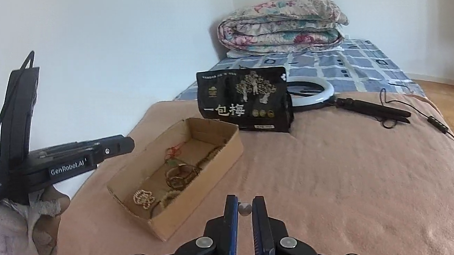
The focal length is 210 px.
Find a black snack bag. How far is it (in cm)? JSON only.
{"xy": [243, 100], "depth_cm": 50.2}
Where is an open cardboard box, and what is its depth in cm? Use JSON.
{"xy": [225, 157], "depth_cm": 40.2}
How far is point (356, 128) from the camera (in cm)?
45.2
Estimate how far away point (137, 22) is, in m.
0.63
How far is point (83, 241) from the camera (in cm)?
32.4
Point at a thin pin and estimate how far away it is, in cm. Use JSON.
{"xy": [245, 208], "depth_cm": 12.9}
